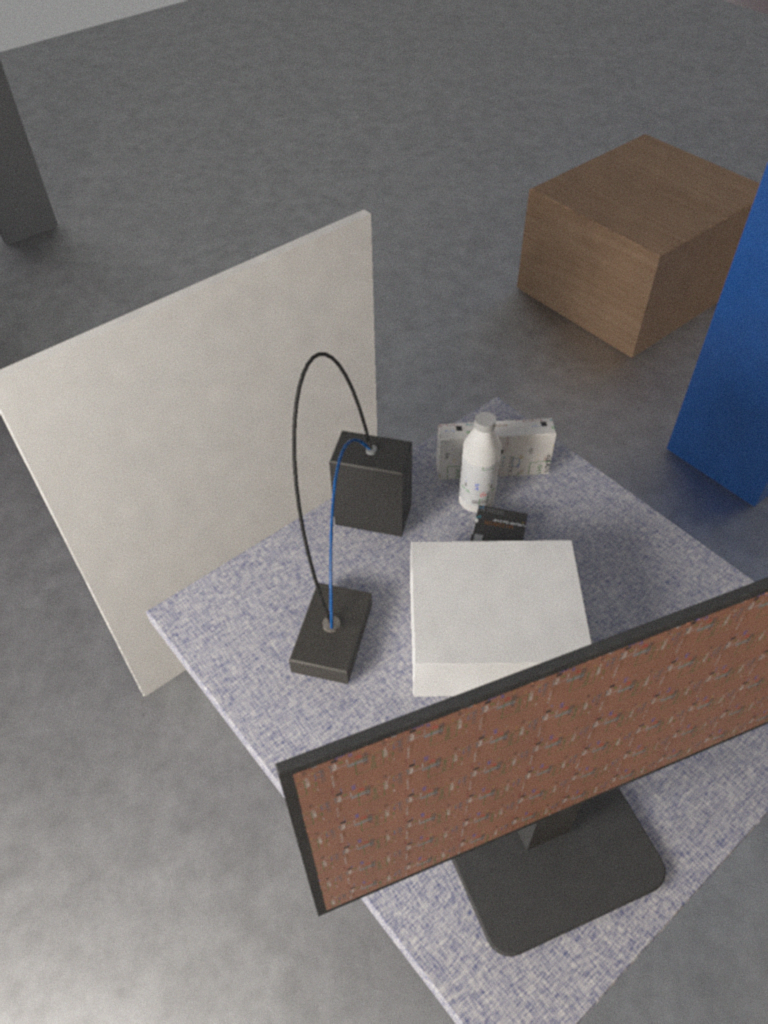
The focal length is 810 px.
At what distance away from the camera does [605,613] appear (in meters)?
1.145

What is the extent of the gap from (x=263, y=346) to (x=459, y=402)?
1166 millimetres

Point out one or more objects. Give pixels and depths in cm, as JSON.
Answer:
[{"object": "bottle", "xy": [480, 464], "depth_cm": 118.6}]

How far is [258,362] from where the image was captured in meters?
1.520

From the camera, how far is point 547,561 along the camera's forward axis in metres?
1.100

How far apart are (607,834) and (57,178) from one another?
3.598 meters

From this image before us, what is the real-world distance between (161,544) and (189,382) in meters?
0.374

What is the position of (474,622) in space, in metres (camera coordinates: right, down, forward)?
(0.116, 0.141, 1.039)

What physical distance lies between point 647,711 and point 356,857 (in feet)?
0.912

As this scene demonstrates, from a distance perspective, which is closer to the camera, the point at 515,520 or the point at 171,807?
the point at 515,520

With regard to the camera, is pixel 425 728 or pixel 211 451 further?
pixel 211 451

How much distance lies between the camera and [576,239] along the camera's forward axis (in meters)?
2.628

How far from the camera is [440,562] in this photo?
1102 millimetres

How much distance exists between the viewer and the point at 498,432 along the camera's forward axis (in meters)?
1.253

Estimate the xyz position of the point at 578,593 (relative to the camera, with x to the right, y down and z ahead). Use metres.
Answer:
(0.255, 0.107, 1.066)

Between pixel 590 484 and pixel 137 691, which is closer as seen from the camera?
pixel 590 484

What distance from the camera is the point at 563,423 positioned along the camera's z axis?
2.505m

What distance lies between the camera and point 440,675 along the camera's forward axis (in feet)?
3.356
